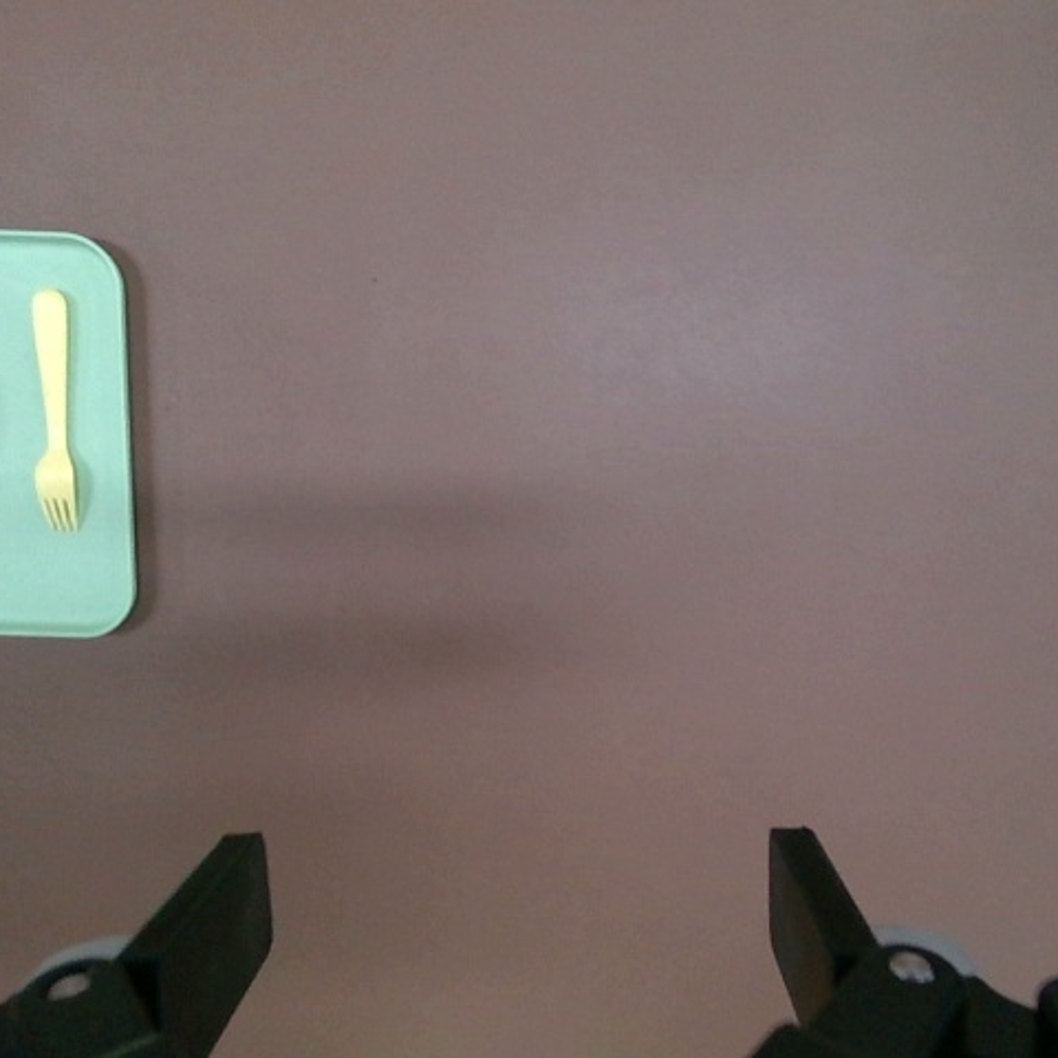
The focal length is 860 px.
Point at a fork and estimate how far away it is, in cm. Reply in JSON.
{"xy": [54, 474], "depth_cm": 55.8}
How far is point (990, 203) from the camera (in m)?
0.548
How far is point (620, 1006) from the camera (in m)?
0.638
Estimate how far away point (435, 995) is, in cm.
63.6
